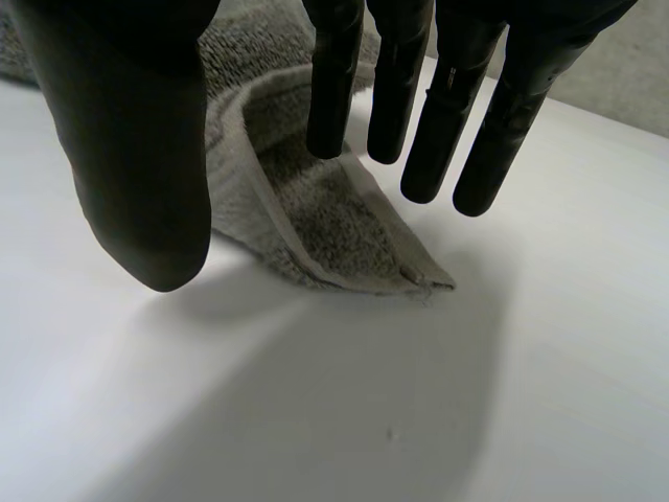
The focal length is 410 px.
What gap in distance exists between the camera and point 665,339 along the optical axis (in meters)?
0.17

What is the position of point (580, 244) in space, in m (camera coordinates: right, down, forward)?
(0.129, -0.002, 0.211)

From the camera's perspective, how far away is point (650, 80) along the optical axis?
1.671 ft

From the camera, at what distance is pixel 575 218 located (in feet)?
0.77

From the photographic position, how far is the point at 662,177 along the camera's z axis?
0.35 metres

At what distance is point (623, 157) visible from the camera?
0.37m

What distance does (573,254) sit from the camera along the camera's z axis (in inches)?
8.00

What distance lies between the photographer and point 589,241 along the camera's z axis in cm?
21.6

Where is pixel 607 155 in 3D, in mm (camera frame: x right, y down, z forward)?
(250, -83, 368)

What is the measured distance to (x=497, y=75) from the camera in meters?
0.59

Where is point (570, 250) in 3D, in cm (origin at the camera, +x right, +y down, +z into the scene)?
(12.0, 0.1, 20.5)

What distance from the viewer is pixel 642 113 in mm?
525
